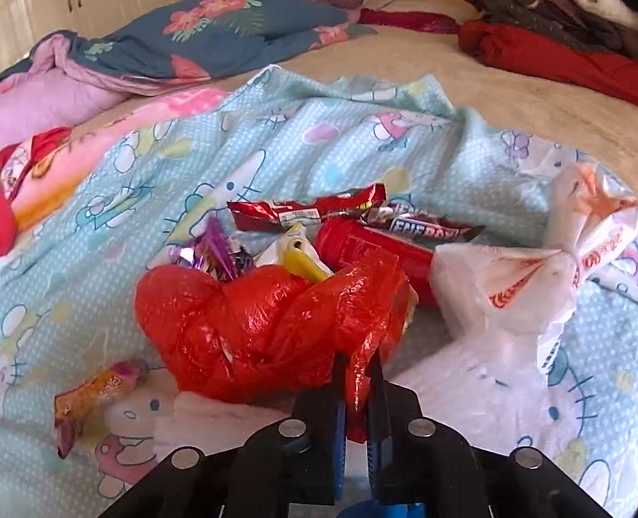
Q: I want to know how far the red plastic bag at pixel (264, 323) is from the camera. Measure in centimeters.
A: 12.2 cm.
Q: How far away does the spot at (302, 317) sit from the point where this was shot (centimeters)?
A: 11.6 cm.
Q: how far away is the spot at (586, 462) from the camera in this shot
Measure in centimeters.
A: 10.1 cm.
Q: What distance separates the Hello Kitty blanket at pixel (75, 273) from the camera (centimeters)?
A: 24.5 cm.
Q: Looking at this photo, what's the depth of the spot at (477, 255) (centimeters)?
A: 12.8 cm.
